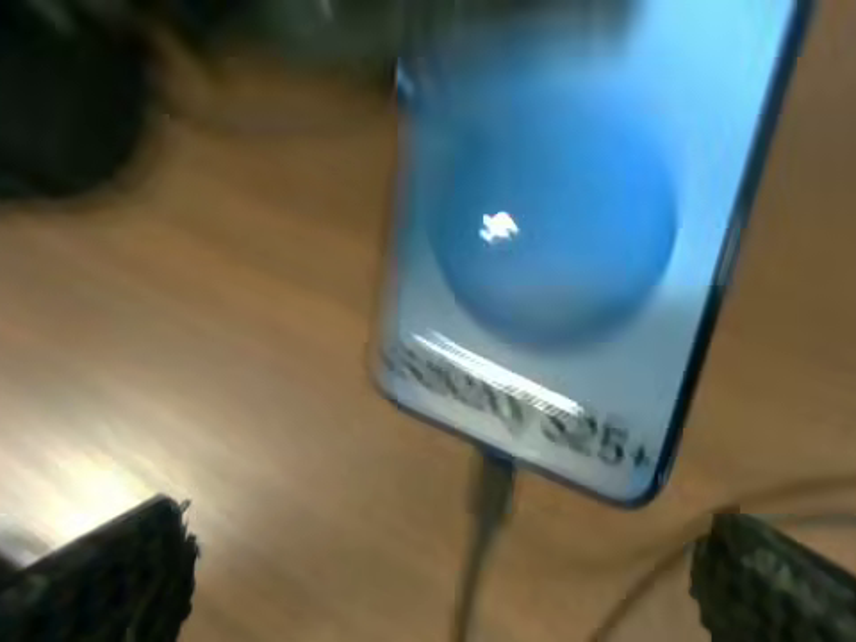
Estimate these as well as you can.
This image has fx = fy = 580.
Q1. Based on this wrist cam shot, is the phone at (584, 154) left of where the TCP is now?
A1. No.

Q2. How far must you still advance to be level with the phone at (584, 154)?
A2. 1.7in.

